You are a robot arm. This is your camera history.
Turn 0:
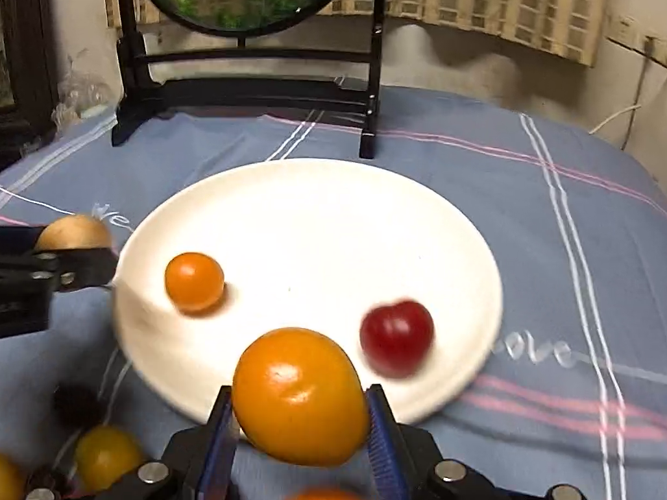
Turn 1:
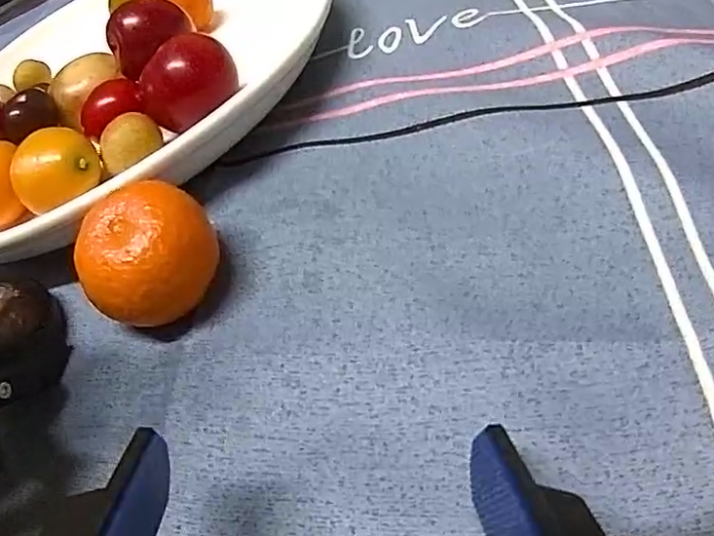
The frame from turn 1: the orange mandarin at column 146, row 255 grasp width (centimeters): 4
